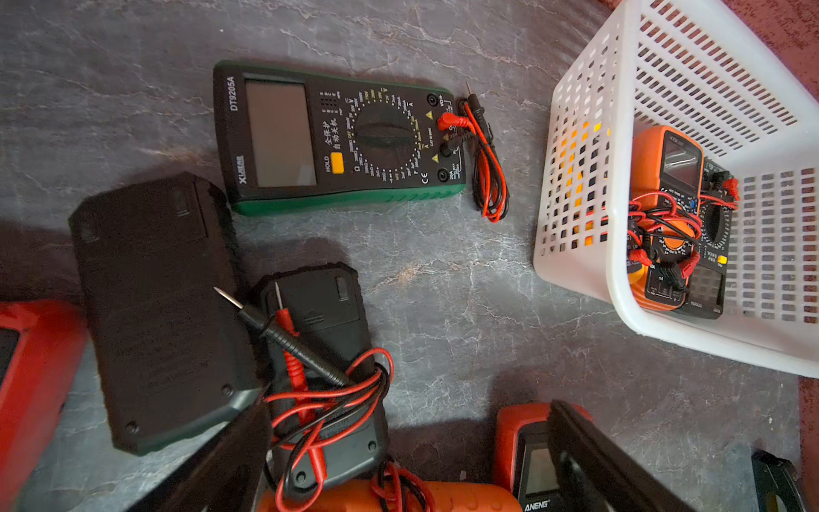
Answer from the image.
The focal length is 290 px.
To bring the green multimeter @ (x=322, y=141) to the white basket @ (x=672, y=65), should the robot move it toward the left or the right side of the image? Right
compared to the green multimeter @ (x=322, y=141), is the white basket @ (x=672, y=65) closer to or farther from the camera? Farther
